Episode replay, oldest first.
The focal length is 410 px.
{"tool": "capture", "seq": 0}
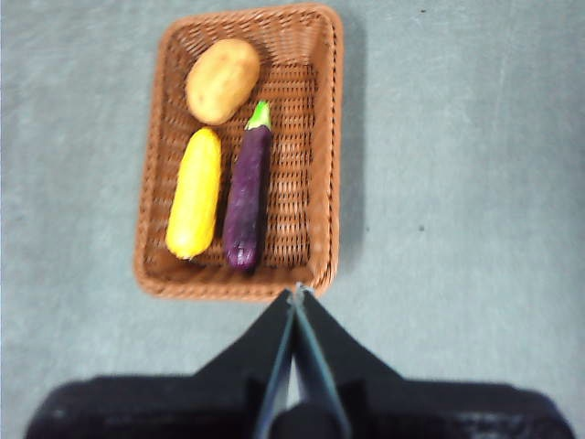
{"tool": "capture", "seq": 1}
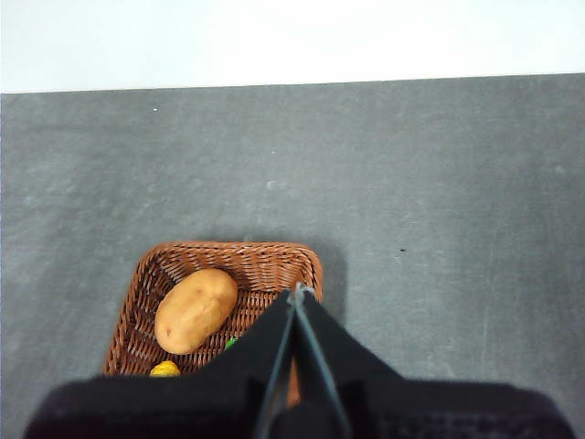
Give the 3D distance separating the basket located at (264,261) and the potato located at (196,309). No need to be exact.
8 cm
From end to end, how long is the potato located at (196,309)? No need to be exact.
9 cm
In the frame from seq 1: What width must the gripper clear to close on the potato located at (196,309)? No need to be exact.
6 cm
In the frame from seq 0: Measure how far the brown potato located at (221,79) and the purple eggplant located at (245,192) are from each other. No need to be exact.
11 cm
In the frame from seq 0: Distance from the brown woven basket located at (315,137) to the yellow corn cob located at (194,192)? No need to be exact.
13 cm
